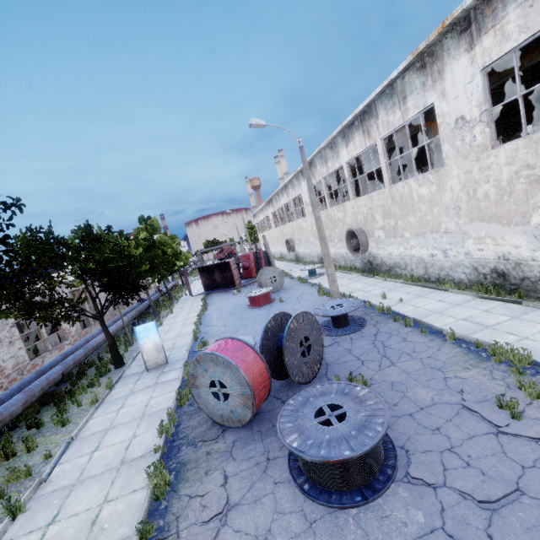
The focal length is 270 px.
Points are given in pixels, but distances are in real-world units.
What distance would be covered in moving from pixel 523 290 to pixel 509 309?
1258 millimetres

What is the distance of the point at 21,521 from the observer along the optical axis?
18.7ft

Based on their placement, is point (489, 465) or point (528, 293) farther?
point (528, 293)

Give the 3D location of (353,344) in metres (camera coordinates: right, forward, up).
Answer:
(2.95, 9.58, -2.65)

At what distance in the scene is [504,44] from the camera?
8281 mm

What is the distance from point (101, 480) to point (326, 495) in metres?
5.27

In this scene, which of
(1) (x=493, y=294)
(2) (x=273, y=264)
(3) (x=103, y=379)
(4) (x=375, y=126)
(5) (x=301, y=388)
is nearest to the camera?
(5) (x=301, y=388)

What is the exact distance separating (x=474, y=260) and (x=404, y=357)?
20.8 feet

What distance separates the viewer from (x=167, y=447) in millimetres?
6777

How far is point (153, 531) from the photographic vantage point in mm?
4648

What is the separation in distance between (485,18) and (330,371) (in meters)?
12.1

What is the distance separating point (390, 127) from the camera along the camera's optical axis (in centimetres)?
1377

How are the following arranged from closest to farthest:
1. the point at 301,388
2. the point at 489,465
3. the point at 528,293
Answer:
the point at 489,465, the point at 301,388, the point at 528,293

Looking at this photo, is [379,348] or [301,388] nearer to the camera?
[301,388]

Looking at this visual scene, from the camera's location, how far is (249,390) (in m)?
6.27

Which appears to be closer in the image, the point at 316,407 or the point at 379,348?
the point at 316,407

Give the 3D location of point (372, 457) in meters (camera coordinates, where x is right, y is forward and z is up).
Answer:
(1.74, 4.57, -3.18)

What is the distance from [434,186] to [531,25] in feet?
18.3

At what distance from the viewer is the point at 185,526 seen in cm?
466

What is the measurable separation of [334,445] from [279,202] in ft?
116

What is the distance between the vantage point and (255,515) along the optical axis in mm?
4535

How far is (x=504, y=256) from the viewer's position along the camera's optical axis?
1001 centimetres

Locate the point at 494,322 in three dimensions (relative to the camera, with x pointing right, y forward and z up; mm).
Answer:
(7091, 8547, -1669)
